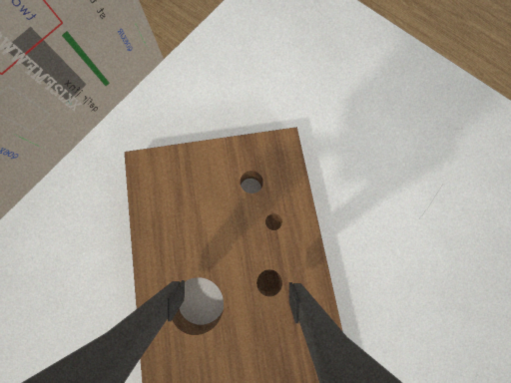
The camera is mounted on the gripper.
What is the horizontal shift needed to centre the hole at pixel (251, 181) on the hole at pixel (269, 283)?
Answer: 73 millimeters.
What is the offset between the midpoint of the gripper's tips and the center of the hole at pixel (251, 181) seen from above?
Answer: 74 millimeters.
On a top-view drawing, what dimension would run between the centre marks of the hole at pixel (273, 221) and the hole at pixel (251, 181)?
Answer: 34 millimeters.
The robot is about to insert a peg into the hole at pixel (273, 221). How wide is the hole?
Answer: 12 millimeters.
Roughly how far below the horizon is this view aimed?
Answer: 78°.
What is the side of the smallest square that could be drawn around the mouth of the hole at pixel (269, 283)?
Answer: 18 millimeters.
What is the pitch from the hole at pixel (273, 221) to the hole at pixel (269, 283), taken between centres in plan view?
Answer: 42 millimeters.
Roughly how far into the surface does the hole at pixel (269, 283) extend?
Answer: 20 millimeters.
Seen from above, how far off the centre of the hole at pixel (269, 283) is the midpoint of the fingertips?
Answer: 22 millimeters.
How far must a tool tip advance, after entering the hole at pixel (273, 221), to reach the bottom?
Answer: 9 millimeters.
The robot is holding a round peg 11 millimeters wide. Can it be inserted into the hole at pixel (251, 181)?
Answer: Yes.
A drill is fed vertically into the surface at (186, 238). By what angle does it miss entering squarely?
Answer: 0°.
